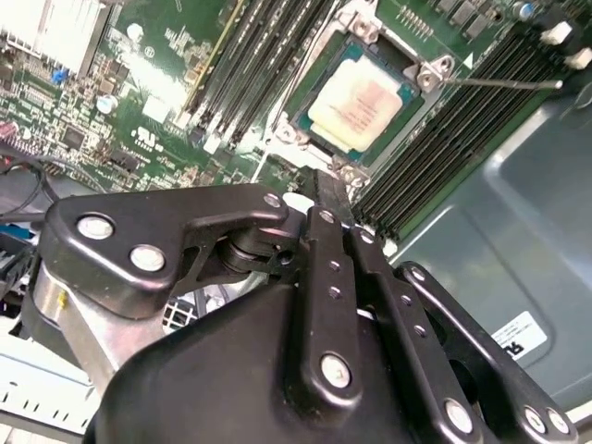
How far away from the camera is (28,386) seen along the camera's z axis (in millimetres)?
226

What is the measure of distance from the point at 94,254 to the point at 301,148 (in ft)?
0.559

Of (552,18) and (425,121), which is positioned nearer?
(552,18)

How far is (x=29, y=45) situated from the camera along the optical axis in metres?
0.192

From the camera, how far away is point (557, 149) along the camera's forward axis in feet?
0.645

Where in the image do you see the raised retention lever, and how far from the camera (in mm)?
[499, 83], 163 mm

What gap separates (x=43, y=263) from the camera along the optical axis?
0.069m

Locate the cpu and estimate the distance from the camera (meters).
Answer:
(361, 103), 0.206 meters

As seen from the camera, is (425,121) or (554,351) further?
(425,121)

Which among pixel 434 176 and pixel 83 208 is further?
pixel 434 176

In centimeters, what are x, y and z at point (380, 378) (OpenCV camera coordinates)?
(1.8, 3.2, 7.5)

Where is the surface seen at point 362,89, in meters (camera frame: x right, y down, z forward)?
(0.037, -0.072, 0.202)

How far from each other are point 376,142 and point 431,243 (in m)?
0.076

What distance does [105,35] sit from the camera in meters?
0.196

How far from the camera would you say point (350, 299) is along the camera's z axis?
0.083 m

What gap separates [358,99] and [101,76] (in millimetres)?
146

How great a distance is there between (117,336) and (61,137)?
209 millimetres

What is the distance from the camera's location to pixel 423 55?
0.200m

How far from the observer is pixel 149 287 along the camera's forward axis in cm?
6.5
